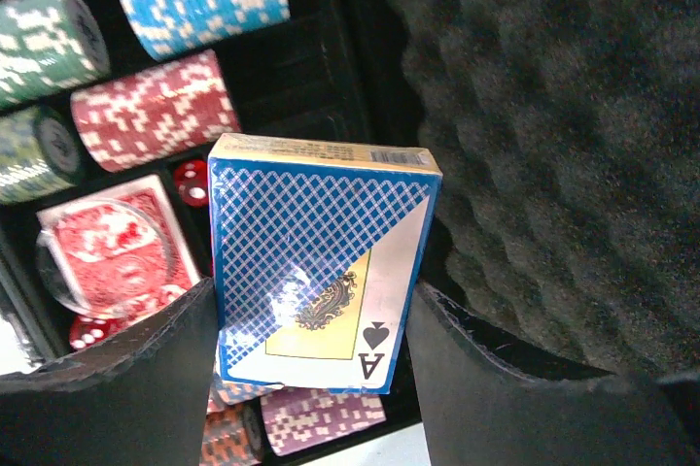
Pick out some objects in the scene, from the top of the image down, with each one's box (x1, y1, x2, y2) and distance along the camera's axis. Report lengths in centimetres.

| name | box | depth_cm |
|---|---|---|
| red die | [174, 160, 208, 208] | 21.6 |
| red playing card deck | [38, 176, 199, 321] | 21.8 |
| purple poker chip | [261, 388, 386, 456] | 23.9 |

